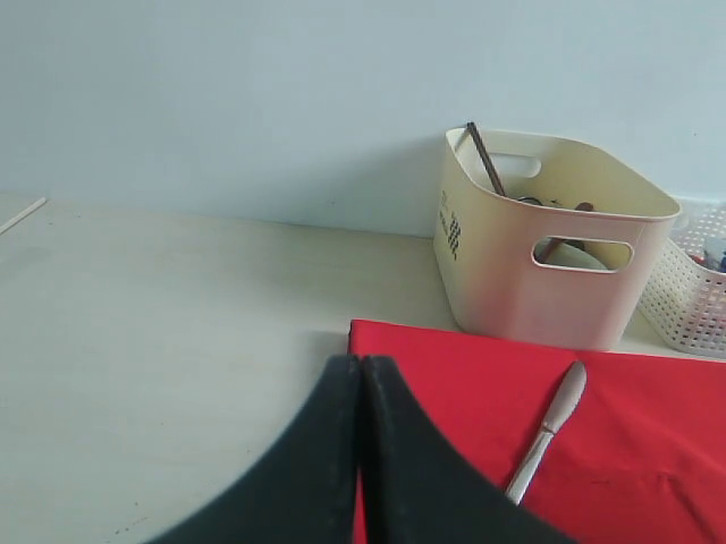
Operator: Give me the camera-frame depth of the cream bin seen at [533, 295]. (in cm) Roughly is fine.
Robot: It's about 46cm away.
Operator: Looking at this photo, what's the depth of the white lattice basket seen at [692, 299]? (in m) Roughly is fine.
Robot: About 0.51m.
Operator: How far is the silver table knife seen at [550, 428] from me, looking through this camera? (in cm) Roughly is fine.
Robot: Roughly 40cm.
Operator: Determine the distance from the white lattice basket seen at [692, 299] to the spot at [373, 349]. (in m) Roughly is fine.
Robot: ~0.29m
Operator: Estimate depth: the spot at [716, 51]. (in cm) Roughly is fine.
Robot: That's 57cm.
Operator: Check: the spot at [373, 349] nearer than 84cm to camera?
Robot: Yes.
